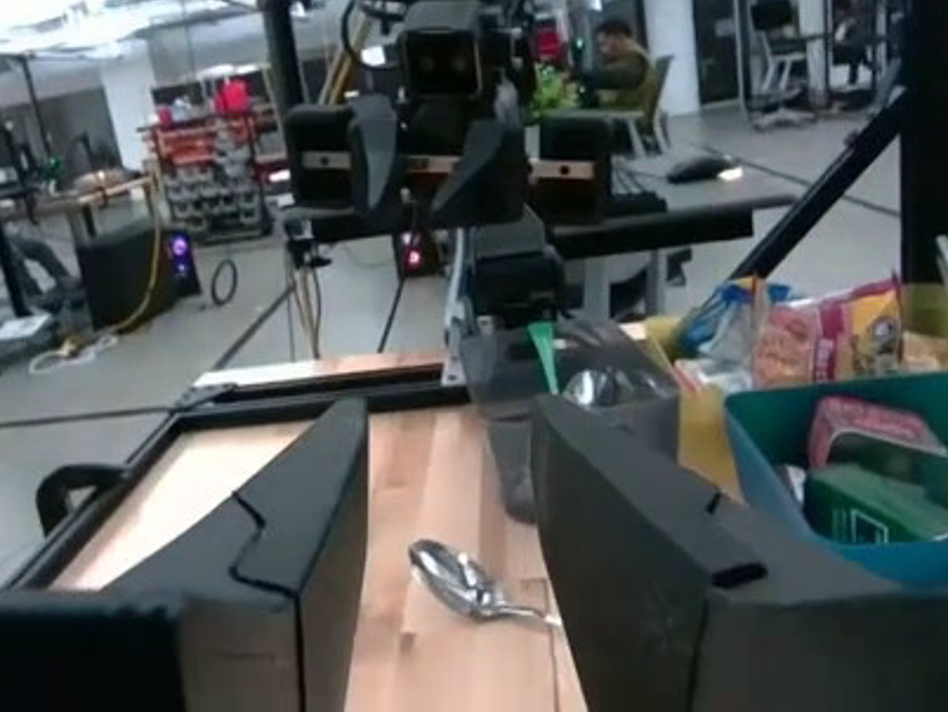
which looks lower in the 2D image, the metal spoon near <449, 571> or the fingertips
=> In the 2D image, the metal spoon near <449, 571> appears lower than the fingertips.
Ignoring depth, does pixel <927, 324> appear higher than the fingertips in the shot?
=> Yes.
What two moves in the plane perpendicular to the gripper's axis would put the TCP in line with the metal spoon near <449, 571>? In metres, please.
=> It's 0.033 m to the right and 0.276 m down in the gripper's frame.
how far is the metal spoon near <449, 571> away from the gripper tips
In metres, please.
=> My estimate: 0.409 m.
